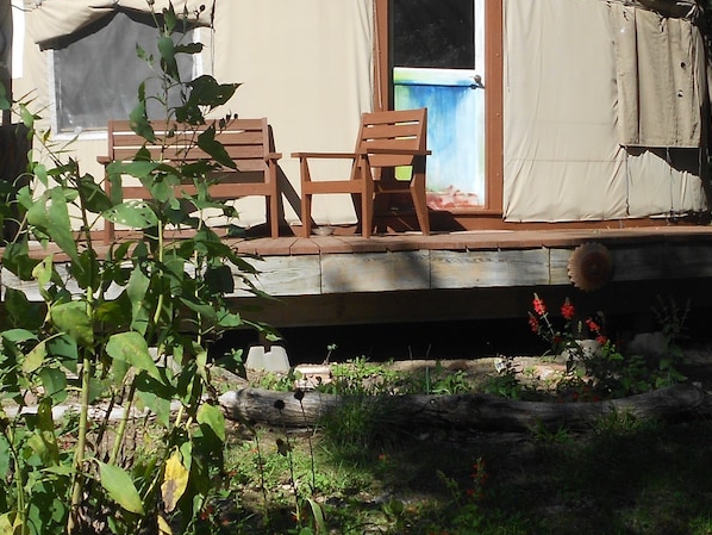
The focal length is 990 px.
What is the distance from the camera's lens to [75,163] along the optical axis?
1.64 m

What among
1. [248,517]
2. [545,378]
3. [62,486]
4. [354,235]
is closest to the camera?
[62,486]

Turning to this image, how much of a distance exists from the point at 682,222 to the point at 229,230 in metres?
5.37

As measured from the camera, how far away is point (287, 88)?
5439 mm

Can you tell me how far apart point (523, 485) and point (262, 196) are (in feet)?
8.25

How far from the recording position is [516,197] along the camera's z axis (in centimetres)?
574

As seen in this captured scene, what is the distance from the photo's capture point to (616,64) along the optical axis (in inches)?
237

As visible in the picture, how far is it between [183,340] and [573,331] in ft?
11.3

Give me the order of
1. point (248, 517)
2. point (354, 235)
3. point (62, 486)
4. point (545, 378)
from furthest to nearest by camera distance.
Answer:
point (354, 235) → point (545, 378) → point (248, 517) → point (62, 486)

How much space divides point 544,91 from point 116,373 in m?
4.71

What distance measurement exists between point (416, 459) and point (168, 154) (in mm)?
1668

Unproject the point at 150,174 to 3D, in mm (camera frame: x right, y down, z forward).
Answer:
(-317, -145, 1528)

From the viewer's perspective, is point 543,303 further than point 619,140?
No

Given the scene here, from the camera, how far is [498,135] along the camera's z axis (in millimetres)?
5676

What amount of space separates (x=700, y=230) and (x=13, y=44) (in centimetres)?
400

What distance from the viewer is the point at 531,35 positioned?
225 inches

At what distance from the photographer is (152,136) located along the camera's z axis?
1.58 m

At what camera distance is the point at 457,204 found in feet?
18.9

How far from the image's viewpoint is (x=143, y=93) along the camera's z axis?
60.1 inches

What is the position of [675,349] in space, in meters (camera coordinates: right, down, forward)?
(1.40, 0.35, 4.35)

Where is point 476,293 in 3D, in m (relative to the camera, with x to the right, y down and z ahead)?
(0.56, 0.12, 4.60)

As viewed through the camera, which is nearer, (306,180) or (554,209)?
(306,180)

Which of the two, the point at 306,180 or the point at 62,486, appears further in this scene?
the point at 306,180
